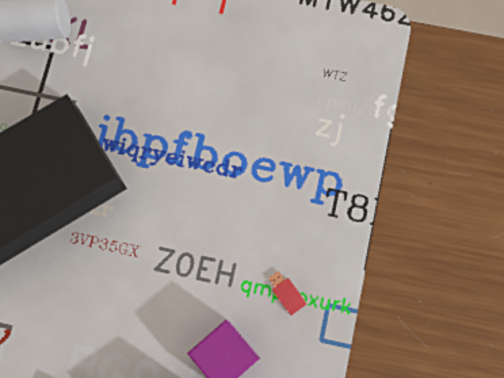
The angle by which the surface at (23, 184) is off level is 0°.
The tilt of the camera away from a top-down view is 13°.
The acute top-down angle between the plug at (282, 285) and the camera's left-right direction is 55°.
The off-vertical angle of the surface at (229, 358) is 90°.
